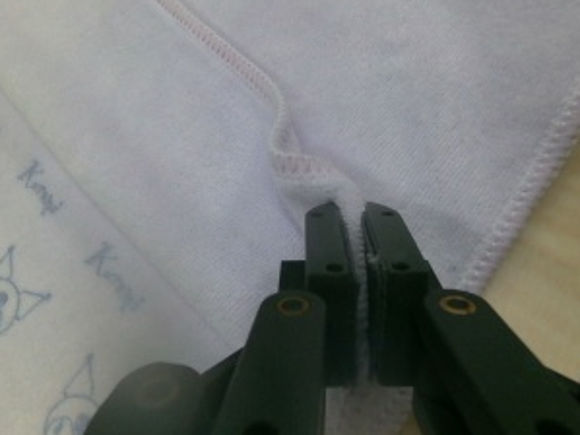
The spot at 18,127 closer than 0.38 metres to the lens?
=> yes
From where this photo was taken, how far away is the point at 229,298? No need to be exact. Answer in a sentence.
=> From where the picture was taken, the point at 229,298 is about 0.12 metres away.
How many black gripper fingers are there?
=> There are two black gripper fingers.
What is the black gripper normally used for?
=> It is used for grasping and holding objects.
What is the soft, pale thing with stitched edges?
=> It is a piece of cloth.
Estimate the camera's range to the point at 435,175. No need to be exact. Answer in a sentence.
=> The distance from the camera to the point at 435,175 is 0.11 metres.
